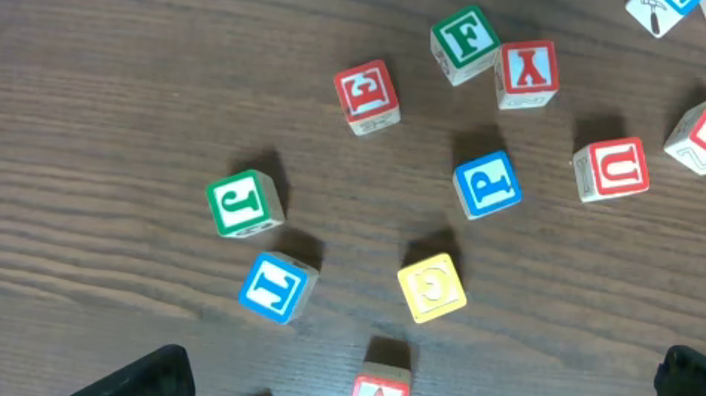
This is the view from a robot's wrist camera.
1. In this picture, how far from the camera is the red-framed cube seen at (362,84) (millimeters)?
About 272 mm.
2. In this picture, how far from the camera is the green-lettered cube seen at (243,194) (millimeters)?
About 266 mm.
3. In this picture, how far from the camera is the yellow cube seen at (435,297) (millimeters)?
About 261 mm.
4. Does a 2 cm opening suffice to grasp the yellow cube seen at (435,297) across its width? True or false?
False.
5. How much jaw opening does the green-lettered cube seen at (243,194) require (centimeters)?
About 3.5 cm.
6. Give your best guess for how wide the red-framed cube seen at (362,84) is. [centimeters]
About 3.1 cm.
